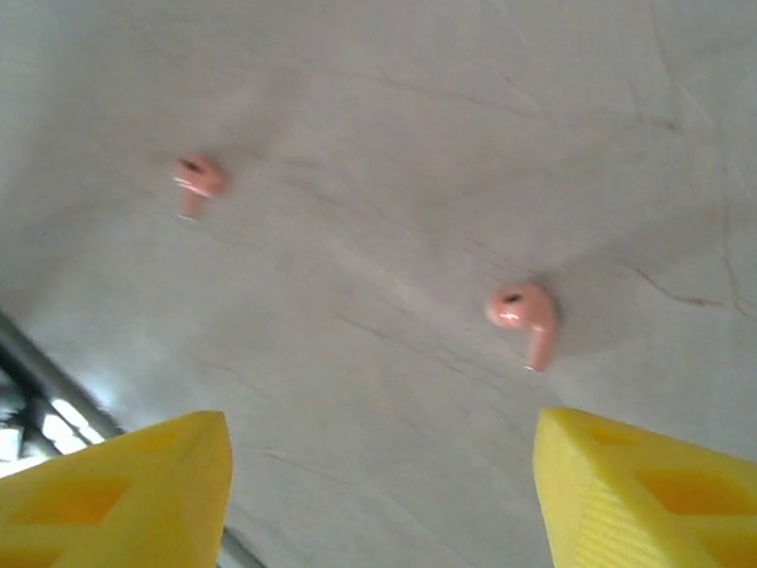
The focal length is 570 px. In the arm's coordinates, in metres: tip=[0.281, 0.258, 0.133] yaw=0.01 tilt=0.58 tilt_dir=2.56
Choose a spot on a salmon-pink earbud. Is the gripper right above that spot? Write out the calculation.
Salmon-pink earbud: at (520, 306)
Where the gripper would land: (540, 282)
Error right in the picture ~ -0.005 m
Error up in the picture ~ -0.007 m
Picture right, in the arm's axes = (cos(yaw), sin(yaw)) = (cos(0.01), sin(0.01)) = (1.000, 0.010)
Picture up, in the arm's axes = (-sin(yaw), cos(yaw)) = (-0.010, 1.000)
Move = error right * picture right + error up * picture up = -0.005 * (1.000, 0.010) + (-0.007) * (-0.010, 1.000) = (-0.005, -0.007) m
Goal = tip + move = (0.281, 0.258) + (-0.005, -0.007) = (0.276, 0.251) m
Distance to move = sqrt((-0.005)**2 + (-0.007)**2) = 0.009 m
Lined up (within 0.02 m)? 0.009 < 0.02, so yes
